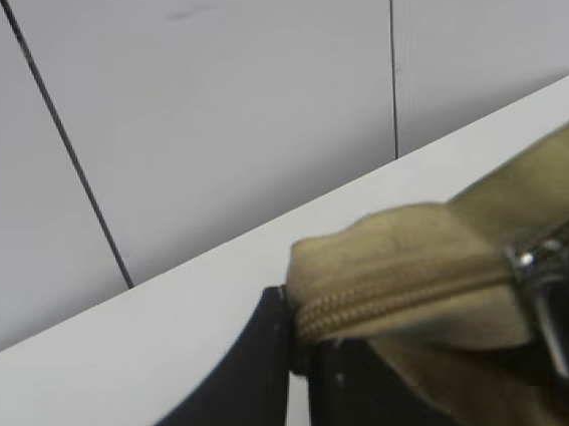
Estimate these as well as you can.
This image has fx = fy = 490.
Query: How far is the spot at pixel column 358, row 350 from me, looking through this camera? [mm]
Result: 89 mm.
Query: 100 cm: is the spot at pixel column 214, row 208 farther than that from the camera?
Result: No.
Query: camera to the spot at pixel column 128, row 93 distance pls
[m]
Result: 0.422 m.
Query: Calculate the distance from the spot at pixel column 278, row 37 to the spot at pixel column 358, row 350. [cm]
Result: 43.4 cm.
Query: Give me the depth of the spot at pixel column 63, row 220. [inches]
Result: 17.2 in.
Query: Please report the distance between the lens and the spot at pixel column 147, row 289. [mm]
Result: 474 mm.
